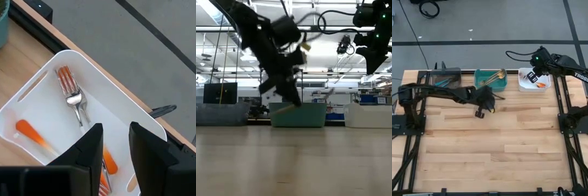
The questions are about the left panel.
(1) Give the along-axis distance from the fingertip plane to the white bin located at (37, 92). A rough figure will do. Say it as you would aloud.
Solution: one hundred sixty-eight millimetres
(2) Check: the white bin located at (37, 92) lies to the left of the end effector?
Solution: yes
